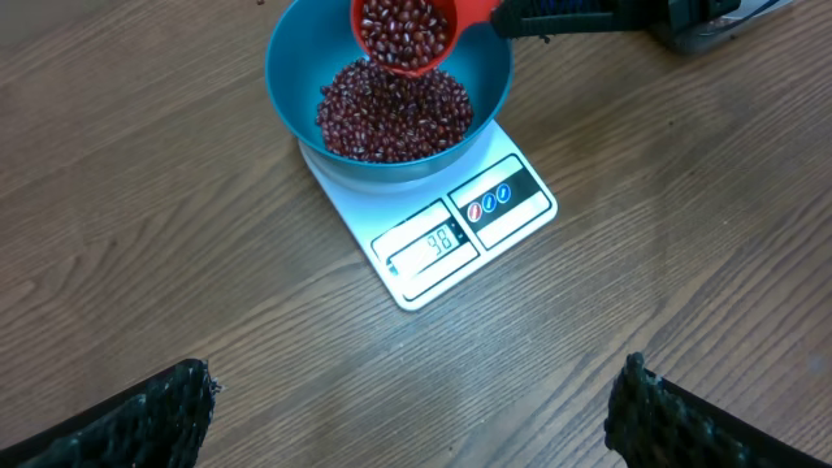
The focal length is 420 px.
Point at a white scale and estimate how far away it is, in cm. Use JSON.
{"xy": [434, 225], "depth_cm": 33.3}
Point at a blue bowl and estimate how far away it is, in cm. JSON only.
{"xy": [313, 47], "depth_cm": 31.9}
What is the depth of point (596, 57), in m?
0.41
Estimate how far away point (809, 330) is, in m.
0.32
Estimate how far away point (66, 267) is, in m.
0.35
